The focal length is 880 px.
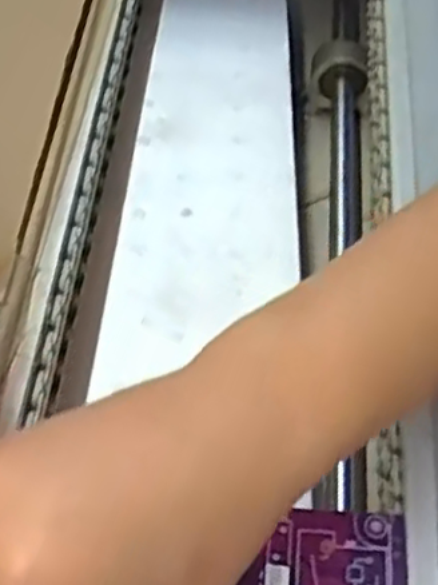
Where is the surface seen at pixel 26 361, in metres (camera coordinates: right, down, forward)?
(-0.078, 0.028, 0.363)

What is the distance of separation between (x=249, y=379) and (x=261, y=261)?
0.21 m

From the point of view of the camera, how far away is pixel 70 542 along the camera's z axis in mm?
209

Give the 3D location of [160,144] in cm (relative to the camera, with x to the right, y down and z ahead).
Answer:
(-3.3, -8.5, 50.5)

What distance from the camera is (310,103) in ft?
1.95

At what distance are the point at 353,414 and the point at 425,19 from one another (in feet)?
0.97

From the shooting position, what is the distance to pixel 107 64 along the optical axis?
1.548 feet

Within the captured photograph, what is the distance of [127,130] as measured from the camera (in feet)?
1.64

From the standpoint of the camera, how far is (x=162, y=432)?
0.778ft

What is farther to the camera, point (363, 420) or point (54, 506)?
point (363, 420)

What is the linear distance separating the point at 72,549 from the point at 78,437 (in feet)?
0.12

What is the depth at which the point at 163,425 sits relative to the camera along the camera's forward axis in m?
0.24

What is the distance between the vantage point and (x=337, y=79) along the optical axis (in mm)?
569

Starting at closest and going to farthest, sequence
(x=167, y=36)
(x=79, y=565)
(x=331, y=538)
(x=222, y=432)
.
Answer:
(x=79, y=565), (x=222, y=432), (x=331, y=538), (x=167, y=36)

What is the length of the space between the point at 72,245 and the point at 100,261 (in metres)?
0.04

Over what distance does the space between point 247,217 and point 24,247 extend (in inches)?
5.46

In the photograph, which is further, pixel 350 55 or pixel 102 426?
pixel 350 55

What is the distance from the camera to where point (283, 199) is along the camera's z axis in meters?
0.48

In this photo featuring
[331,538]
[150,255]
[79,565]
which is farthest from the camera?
[150,255]

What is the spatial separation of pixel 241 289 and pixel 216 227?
43mm

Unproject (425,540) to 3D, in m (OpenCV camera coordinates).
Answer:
(0.074, 0.088, 0.313)

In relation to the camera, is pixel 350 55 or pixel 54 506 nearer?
pixel 54 506

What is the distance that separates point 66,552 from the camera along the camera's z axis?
0.682 feet
